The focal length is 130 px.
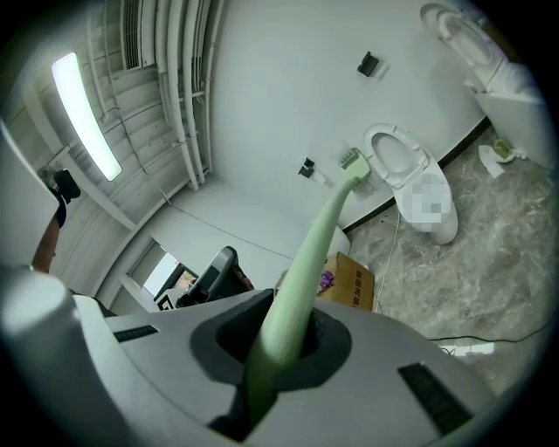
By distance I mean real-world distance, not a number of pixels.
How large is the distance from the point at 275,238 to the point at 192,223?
1.353 meters

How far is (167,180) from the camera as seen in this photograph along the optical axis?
5.645 ft

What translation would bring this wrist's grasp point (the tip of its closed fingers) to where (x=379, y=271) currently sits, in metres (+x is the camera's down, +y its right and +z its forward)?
(0.375, 0.930, 0.857)

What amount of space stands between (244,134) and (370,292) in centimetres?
214.0

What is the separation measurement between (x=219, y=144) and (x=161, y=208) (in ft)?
4.758

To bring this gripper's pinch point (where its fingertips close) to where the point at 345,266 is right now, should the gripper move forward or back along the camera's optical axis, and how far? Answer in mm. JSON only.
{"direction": "forward", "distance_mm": 829}

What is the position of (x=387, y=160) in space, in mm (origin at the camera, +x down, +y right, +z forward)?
(-460, 800, 727)

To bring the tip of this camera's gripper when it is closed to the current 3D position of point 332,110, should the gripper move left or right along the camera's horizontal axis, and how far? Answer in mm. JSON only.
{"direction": "right", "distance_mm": 501}

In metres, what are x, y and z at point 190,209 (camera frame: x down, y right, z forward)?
(-0.250, -1.421, 1.973)

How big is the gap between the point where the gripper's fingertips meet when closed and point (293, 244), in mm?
2098

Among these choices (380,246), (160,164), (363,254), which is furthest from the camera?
(160,164)

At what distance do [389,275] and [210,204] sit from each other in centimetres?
252.5

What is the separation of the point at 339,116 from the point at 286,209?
1.468 m

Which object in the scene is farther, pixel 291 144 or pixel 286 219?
pixel 286 219

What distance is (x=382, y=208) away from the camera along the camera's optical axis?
4.294ft

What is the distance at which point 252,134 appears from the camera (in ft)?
4.637

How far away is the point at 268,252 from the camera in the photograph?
2.005m

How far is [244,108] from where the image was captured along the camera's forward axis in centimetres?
119.3

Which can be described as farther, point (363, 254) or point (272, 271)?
point (272, 271)

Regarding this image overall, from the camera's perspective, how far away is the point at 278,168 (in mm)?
1650

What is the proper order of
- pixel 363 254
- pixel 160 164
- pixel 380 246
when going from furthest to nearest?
pixel 160 164
pixel 363 254
pixel 380 246

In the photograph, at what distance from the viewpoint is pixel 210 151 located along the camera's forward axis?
1853mm

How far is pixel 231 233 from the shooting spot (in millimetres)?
1989

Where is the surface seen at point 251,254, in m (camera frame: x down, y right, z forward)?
(0.457, -0.361, 1.930)

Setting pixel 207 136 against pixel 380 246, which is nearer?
pixel 380 246

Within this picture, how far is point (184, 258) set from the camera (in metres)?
1.620

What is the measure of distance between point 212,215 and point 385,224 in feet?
7.834
